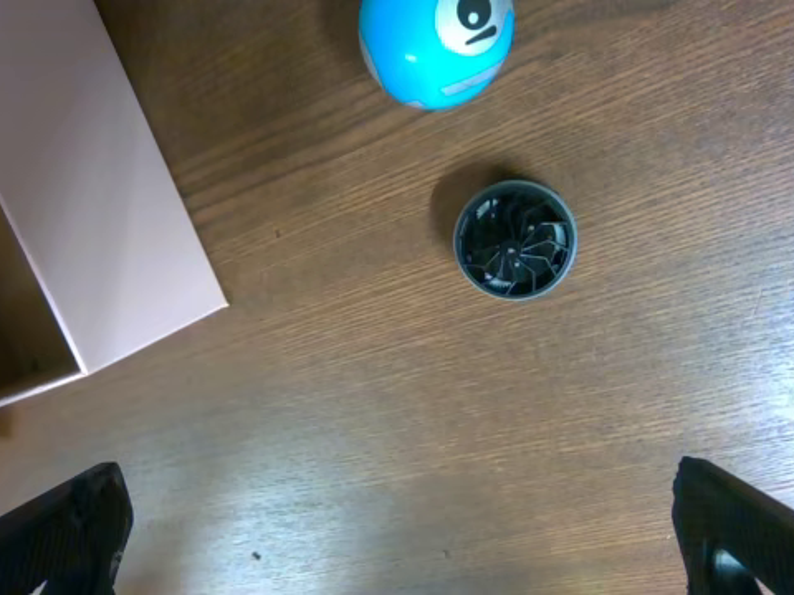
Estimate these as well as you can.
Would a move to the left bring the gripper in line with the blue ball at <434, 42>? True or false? false
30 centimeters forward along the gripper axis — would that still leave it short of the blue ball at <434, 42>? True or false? false
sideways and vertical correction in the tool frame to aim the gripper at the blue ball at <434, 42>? right: 1.6 centimeters, up: 7.4 centimeters
